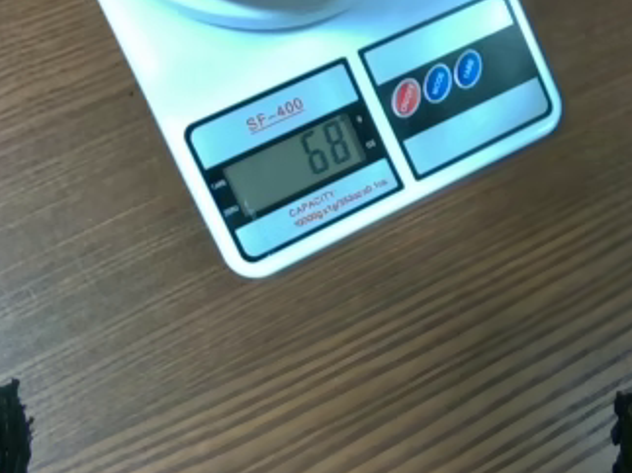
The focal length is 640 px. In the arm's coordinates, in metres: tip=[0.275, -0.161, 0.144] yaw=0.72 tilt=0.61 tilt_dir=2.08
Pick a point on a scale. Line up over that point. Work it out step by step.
Scale: pixel (374, 124)
Going straight down, the gripper lands at: (275, 342)
Gap right in the image ≈ 0.036 m
Gap up in the image ≈ 0.085 m
Image right, in the arm's axes = (cos(yaw), sin(yaw)) = (cos(0.72), sin(0.72)) = (0.752, 0.659)
Image up, in the arm's axes = (-sin(yaw), cos(yaw)) = (-0.659, 0.752)
Move = gap right × image right + gap up × image up = 0.036 × (0.752, 0.659) + 0.085 × (-0.659, 0.752) = (-0.029, 0.088) m
Target = tip + move = (0.275, -0.161) + (-0.029, 0.088) = (0.246, -0.073) m
Distance to move = √((-0.029)² + 0.088²) = 0.093 m
Already lined up (within 0.02 m)? 0.093 ≥ 0.02, so no
